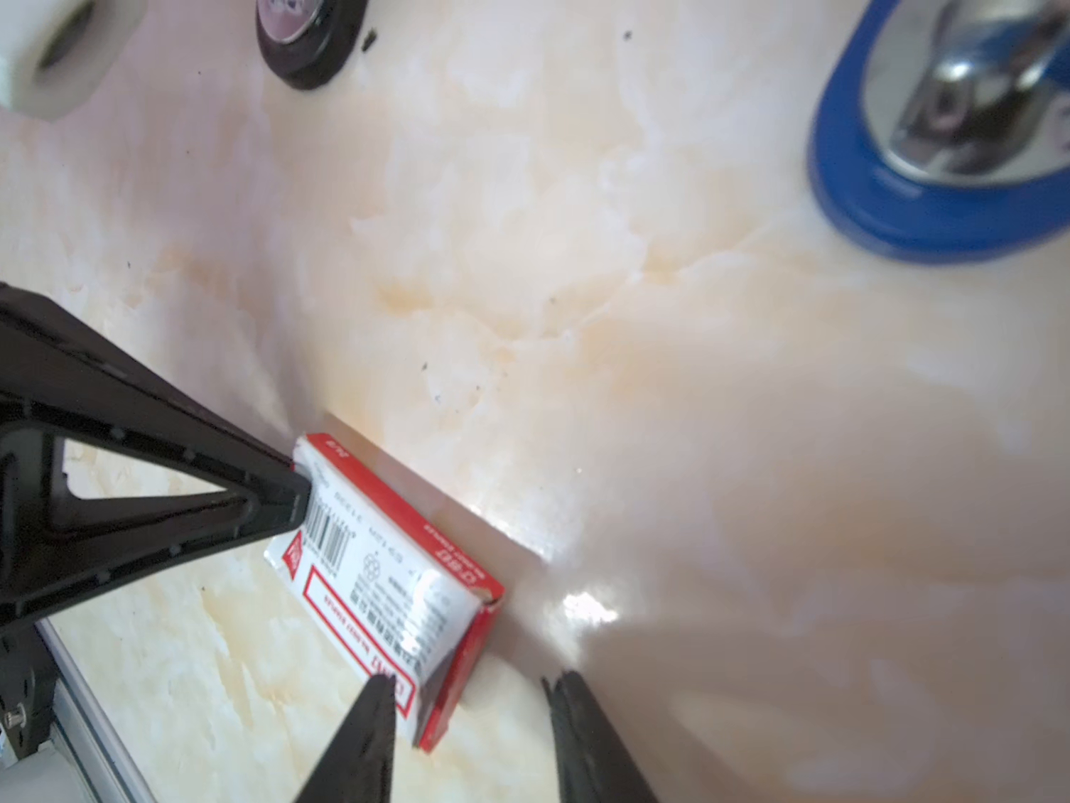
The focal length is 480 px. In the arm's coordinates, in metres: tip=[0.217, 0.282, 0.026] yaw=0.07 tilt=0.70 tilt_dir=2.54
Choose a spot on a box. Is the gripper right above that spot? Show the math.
Box: pixel (401, 599)
Where the gripper would land: (511, 656)
Gap right in the image ≈ -0.022 m
Gap up in the image ≈ 0.013 m
Image right, in the arm's axes = (cos(yaw), sin(yaw)) = (cos(0.07), sin(0.07)) = (0.998, 0.070)
Image up, in the arm's axes = (-sin(yaw), cos(yaw)) = (-0.070, 0.998)
Move = gap right · image right + gap up · image up = -0.022 · (0.998, 0.070) + 0.013 · (-0.070, 0.998) = (-0.023, 0.011) m
Target = tip + move = (0.217, 0.282) + (-0.023, 0.011) = (0.194, 0.293) m
Distance to move = √((-0.023)² + 0.011²) = 0.025 m
Lined up (within 0.02 m)? 0.025 ≥ 0.02, so no
